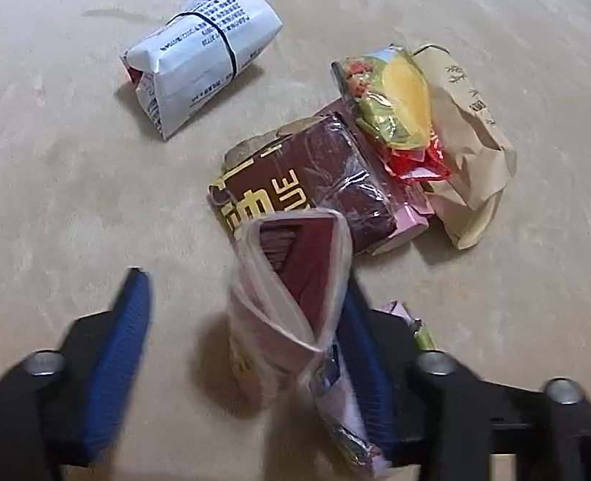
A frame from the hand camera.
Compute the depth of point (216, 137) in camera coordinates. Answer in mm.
187 mm.
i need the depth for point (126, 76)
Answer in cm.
18.6 cm.
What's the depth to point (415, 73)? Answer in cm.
18.1 cm.
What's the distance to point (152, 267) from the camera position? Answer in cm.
15.4 cm.
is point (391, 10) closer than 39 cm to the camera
Yes.
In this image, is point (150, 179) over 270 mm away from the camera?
No.
